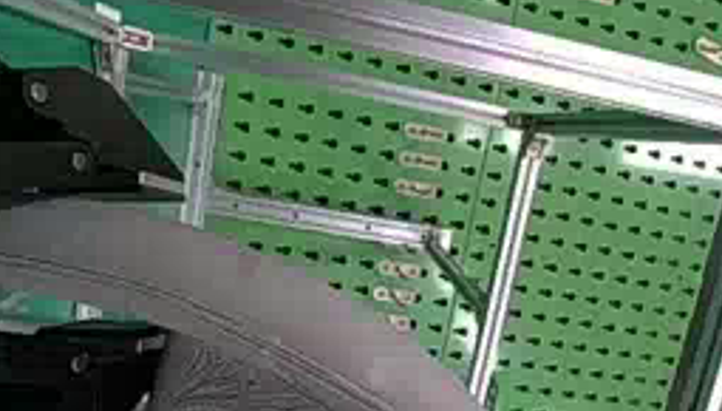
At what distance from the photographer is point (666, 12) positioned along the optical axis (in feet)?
3.56

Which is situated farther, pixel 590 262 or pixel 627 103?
pixel 590 262

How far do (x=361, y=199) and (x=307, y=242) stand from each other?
4.79 inches

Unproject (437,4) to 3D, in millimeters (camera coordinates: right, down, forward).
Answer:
(134, -341, 1066)

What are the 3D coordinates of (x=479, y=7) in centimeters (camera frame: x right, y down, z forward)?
(20.8, -34.0, 107.0)

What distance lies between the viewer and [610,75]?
25.7 cm

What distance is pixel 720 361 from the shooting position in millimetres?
277

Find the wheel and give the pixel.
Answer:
(298, 324)

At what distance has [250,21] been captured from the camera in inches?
9.72

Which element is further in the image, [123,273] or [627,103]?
[627,103]

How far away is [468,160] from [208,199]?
1.489 ft

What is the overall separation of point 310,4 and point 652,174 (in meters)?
1.05

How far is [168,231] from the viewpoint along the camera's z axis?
124 millimetres

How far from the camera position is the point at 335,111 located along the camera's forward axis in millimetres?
1077

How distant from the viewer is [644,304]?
1152mm

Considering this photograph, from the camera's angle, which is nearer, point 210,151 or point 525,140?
point 525,140

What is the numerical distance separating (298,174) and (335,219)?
10.3 centimetres

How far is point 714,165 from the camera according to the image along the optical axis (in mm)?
1125
